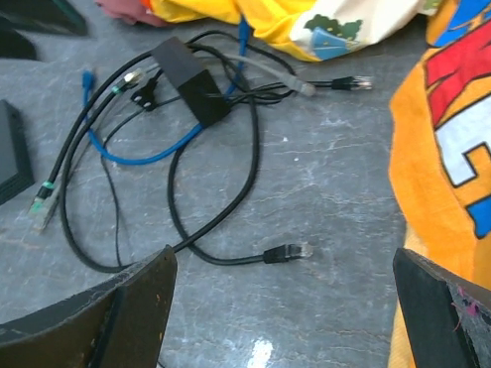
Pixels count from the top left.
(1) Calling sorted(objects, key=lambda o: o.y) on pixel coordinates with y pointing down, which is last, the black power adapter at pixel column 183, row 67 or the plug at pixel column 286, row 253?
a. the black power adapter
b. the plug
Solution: b.
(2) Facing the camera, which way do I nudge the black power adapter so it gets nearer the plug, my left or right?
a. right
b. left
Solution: b.
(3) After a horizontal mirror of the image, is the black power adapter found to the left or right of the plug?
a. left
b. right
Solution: b.
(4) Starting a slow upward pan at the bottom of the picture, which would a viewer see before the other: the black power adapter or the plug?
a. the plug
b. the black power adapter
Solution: a.
